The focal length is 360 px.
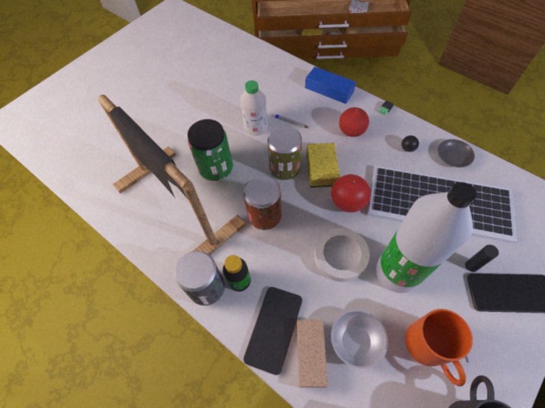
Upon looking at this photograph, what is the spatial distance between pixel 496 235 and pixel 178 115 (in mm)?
800

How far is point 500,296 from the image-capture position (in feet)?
2.262

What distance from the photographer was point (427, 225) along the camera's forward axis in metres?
0.502

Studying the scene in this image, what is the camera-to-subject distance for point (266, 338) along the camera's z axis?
667 mm

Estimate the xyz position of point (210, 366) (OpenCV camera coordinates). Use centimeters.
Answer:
(-21.2, 56.1, 124.3)

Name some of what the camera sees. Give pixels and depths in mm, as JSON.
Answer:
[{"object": "bottle", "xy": [254, 109], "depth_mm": 834}, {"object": "box", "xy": [311, 354], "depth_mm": 633}, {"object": "mug", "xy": [474, 396], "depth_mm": 592}]

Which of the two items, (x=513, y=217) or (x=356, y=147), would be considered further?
(x=356, y=147)

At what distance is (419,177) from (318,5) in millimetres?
1329

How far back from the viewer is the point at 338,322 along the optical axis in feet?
2.178

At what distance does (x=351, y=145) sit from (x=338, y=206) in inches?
7.85

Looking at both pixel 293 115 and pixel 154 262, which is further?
pixel 293 115

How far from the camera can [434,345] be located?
65.5 cm

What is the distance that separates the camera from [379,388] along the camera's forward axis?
2.060 feet

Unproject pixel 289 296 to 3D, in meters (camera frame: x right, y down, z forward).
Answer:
(0.032, 0.180, 0.704)

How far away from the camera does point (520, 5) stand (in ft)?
4.938

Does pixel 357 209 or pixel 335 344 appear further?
pixel 357 209

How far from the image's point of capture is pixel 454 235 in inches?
19.40

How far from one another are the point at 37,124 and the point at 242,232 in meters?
0.647
